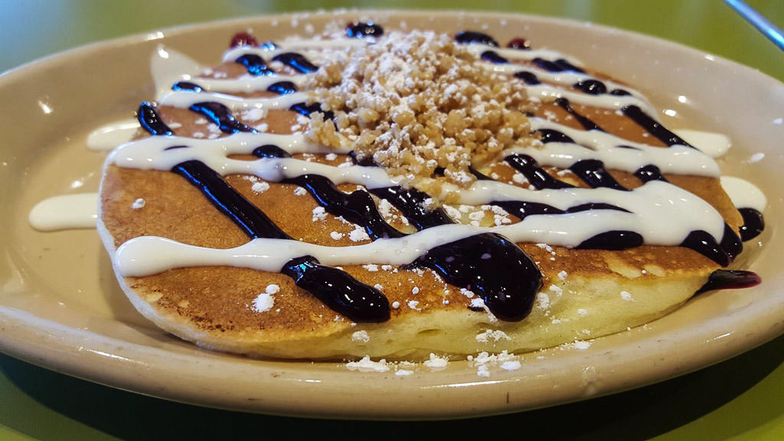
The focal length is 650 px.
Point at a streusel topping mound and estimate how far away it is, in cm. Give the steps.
Pixel: (419, 106)
Opposite edges: (308, 86), (528, 125)
Span in the image = sqrt((528 - 308)^2 + (125 - 86)^2) = 223 px
Real span: about 6.8 cm
Depth = focal length * real span / span in the image = 650 * 6.8 / 223 = 19.8 cm
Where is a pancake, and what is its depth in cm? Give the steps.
Pixel: (403, 286)
Opposite edges: (102, 234), (719, 268)
Span in the image = sqrt((719 - 102)^2 + (268 - 234)^2) = 618 px
Real span: about 15.7 cm
Depth = focal length * real span / span in the image = 650 * 15.7 / 618 = 16.5 cm
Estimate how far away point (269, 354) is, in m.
0.152
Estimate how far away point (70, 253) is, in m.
0.196
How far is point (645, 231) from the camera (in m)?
0.175
